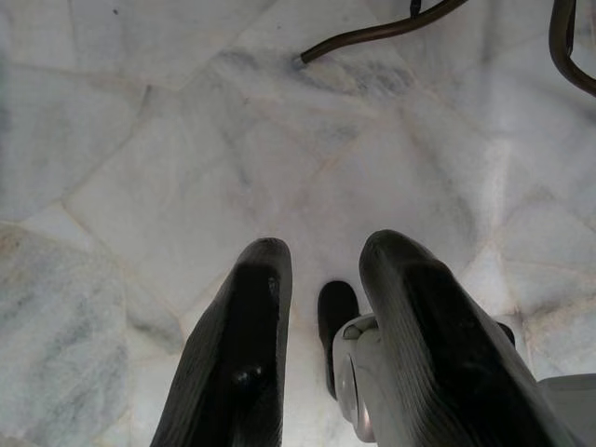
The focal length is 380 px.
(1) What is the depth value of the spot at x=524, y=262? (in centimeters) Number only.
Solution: 68.4
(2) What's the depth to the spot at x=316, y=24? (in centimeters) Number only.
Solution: 77.2
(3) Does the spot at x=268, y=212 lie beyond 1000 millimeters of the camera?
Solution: no
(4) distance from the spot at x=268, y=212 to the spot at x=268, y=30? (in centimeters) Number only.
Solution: 38.6
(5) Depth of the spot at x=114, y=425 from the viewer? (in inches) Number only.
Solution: 25.1
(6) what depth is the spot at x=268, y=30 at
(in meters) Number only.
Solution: 0.773
